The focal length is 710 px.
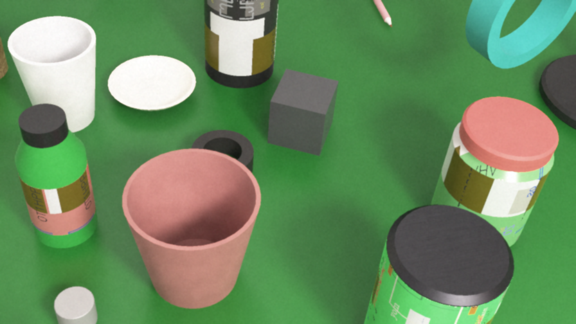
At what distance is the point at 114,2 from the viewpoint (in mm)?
762

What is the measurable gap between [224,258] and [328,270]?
10.7cm

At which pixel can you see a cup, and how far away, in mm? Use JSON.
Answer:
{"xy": [190, 216], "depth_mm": 523}

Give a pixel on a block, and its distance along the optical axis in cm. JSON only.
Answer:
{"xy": [302, 112], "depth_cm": 58.7}

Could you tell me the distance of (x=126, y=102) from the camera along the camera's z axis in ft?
2.053

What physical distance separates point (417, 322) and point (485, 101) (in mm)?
189

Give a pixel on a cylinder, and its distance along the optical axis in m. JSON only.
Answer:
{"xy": [76, 306], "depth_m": 0.468}

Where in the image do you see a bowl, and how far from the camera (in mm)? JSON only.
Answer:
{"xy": [152, 83], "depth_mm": 663}

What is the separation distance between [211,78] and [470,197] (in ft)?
0.936

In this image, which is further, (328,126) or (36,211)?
(328,126)

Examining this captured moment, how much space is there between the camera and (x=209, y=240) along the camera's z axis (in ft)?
1.756

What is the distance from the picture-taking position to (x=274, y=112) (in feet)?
1.955

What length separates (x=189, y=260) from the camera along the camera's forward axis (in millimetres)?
440

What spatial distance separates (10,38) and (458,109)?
1.315ft

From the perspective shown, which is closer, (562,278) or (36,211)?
(36,211)

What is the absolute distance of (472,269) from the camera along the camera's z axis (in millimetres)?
400

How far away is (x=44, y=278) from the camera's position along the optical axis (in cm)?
50.6

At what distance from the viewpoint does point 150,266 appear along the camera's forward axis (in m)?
0.469

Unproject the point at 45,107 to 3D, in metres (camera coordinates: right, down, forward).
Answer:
(-0.162, -0.037, 0.475)

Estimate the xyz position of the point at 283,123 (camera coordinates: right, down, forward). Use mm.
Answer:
(-4, -33, 601)

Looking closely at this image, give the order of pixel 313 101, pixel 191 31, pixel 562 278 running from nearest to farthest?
pixel 562 278, pixel 313 101, pixel 191 31
